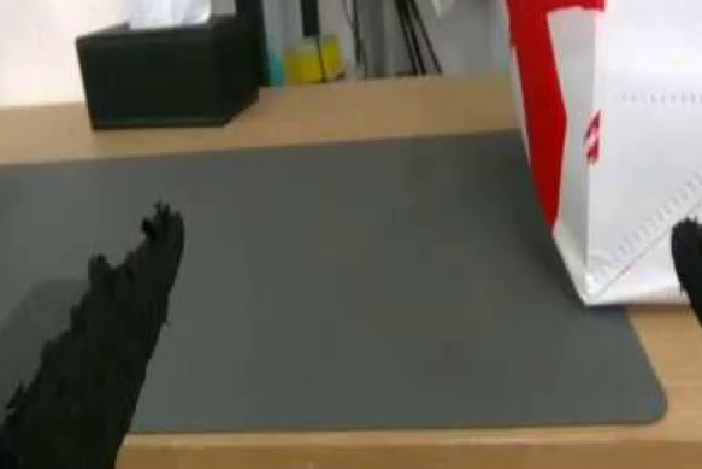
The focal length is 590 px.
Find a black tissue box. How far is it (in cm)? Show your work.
Location: (178, 75)
Endpoints: (83, 82), (260, 66)
Span in the image = sqrt((260 - 83)^2 + (82 - 66)^2) = 178 px
Physical span: about 23.5 cm
Distance from the camera = focal length * physical span / span in the image = 590 * 23.5 / 178 = 77.9 cm
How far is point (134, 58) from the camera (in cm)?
76.2
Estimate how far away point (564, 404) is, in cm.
30.9
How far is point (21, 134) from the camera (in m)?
0.816
